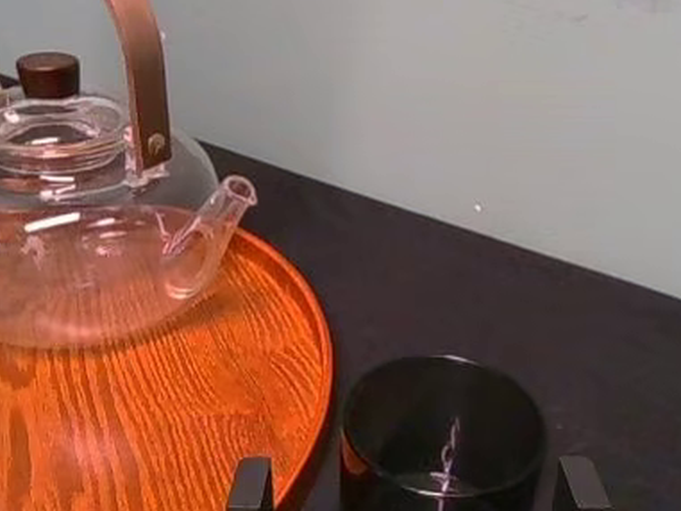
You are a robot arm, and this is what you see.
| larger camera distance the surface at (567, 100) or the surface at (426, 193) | surface at (426, 193) |
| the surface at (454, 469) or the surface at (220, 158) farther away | surface at (220, 158) |
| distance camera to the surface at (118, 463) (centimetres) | 28 |
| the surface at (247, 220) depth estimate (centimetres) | 47 |
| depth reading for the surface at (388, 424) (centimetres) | 26 |
